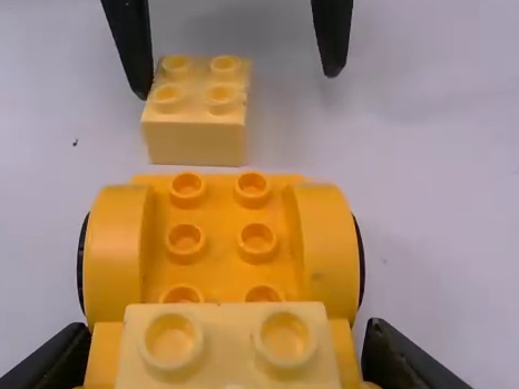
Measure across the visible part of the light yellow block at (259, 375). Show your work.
Physical size ≈ 3.1 cm
Edge pixels: (118, 375), (338, 375)
Size in pixels = 338 − 118 = 220 px
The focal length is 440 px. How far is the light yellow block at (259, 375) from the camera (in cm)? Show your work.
Depth = focal length × physical size / size in pixels = 440 × 3.1 / 220 = 6.2 cm
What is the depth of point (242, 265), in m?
0.096
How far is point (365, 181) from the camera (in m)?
0.140
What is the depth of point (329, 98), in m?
0.167
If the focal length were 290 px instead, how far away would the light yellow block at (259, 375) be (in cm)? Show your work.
Depth = focal length × physical size / size in pixels = 290 × 3.1 / 220 = 4.1 cm
